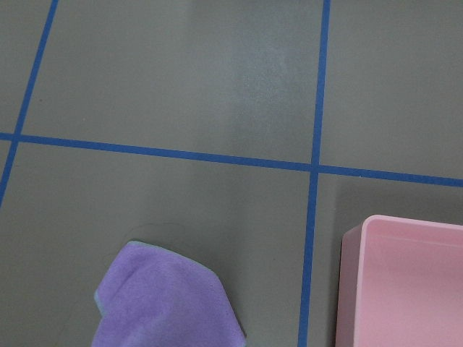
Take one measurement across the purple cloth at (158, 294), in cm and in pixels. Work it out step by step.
Actual size ≈ 15.3 cm
Opposite edges: (95, 294), (225, 294)
Apparent size = 225 - 95 = 130 px
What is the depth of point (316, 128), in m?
0.432
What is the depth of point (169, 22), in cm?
47.7
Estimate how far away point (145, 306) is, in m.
0.346
